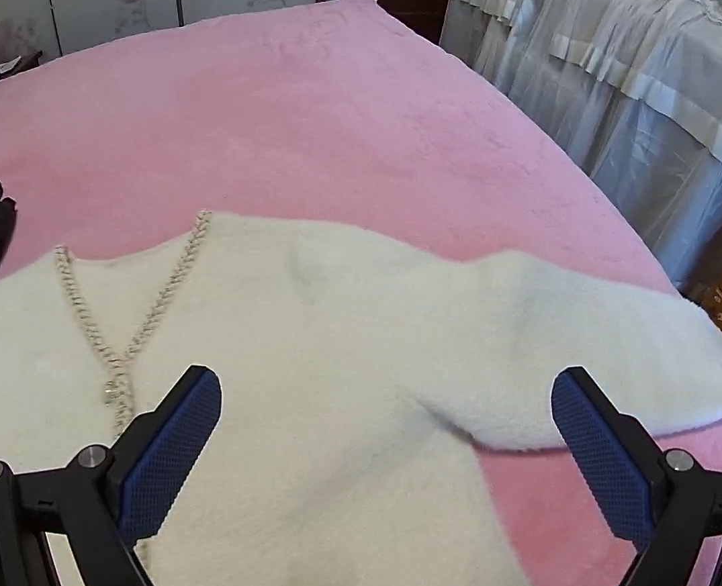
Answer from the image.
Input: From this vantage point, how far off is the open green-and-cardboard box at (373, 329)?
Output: The camera can't see the open green-and-cardboard box from here.
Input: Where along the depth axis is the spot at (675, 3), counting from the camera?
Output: Roughly 0.59 m from the viewpoint.
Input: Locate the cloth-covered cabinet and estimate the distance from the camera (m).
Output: (651, 69), 0.71 m
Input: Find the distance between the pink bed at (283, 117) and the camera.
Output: 0.60 m, roughly.
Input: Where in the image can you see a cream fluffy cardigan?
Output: (316, 337)
